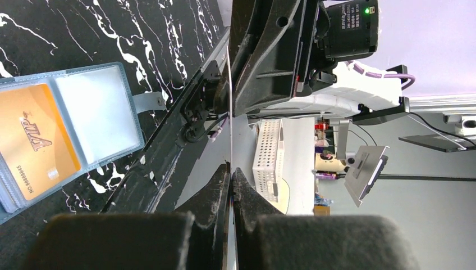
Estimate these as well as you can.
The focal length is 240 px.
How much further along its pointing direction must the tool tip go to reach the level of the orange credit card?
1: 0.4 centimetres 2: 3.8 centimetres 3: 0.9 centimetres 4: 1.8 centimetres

2

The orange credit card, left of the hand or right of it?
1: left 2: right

1

